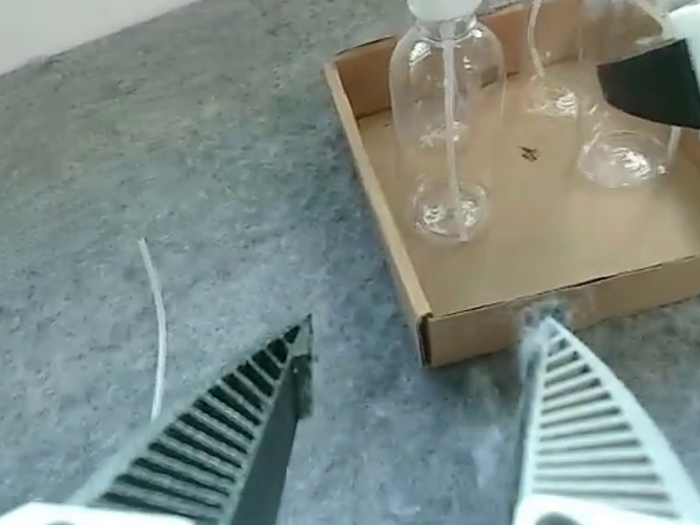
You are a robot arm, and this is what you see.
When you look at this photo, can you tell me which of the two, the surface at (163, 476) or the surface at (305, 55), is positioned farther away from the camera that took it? surface at (305, 55)
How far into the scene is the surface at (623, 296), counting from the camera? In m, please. 0.231
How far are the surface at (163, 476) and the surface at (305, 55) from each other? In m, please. 0.317
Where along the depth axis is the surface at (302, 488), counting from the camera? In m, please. 0.226
